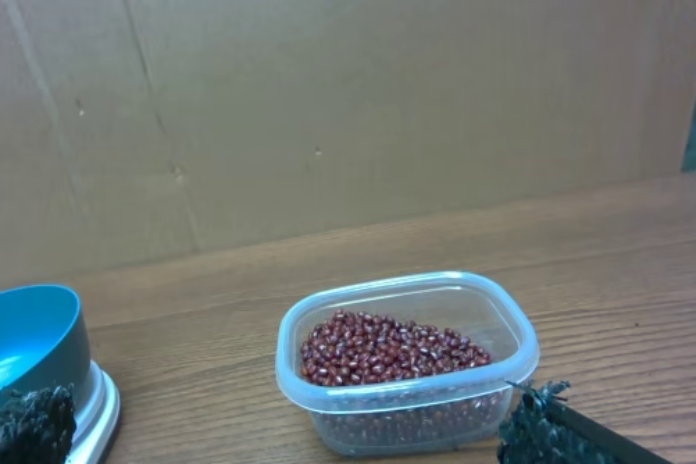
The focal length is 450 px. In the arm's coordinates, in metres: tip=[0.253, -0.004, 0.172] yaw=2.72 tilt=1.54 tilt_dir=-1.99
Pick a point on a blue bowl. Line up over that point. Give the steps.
Blue bowl: at (4, 345)
Where the gripper would land: below the picture
Offset right in the picture: about -0.284 m
Offset up in the picture: about 0.241 m
Picture right, in the arm's axes = (cos(yaw), sin(yaw)) = (cos(2.72), sin(2.72)) = (-0.912, 0.409)
Picture up, in the arm's axes = (-sin(yaw), cos(yaw)) = (-0.409, -0.912)
Move = offset right * picture right + offset up * picture up = -0.284 * (-0.912, 0.409) + 0.241 * (-0.409, -0.912) = (0.160, -0.336) m
Target = tip + move = (0.253, -0.004) + (0.160, -0.336) = (0.413, -0.340) m
Length of the move = sqrt(0.160^2 + (-0.336)^2) = 0.372 m
Lined up to begin with (within 0.02 m)? 0.372 >= 0.02, so no
